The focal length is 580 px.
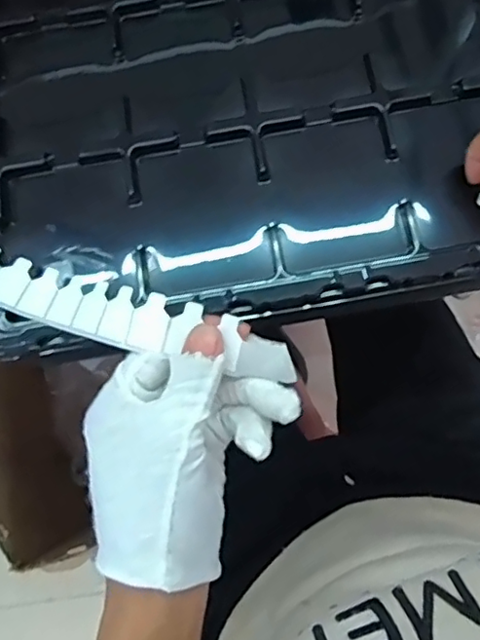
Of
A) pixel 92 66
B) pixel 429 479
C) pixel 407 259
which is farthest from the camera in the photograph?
pixel 429 479

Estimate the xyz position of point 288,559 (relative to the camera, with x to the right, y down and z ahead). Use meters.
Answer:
(0.042, 0.190, 0.507)

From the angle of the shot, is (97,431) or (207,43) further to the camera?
(207,43)

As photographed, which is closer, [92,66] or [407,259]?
[407,259]

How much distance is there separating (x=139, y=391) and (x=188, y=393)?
31mm

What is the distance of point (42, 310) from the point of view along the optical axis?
0.341 metres

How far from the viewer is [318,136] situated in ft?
1.190

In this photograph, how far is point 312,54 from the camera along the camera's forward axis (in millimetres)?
359

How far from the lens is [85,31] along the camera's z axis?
37.8cm

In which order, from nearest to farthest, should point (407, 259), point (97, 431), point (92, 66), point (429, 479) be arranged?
point (97, 431), point (407, 259), point (92, 66), point (429, 479)

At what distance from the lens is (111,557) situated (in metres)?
0.285

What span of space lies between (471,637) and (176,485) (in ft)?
0.466

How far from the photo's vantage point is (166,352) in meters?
0.309

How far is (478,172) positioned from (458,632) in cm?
23.5

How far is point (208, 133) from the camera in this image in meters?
0.364

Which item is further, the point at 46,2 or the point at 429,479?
the point at 429,479

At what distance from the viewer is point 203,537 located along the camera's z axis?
292 millimetres

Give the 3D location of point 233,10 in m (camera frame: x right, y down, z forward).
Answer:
(-0.004, -0.210, 0.369)

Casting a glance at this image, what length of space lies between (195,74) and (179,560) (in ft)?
0.921

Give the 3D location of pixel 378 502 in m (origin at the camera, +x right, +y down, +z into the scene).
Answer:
(0.119, 0.151, 0.519)

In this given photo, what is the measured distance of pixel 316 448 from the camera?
1.812 ft

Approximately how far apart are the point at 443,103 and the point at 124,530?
11.90 inches

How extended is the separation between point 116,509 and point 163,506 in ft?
0.082
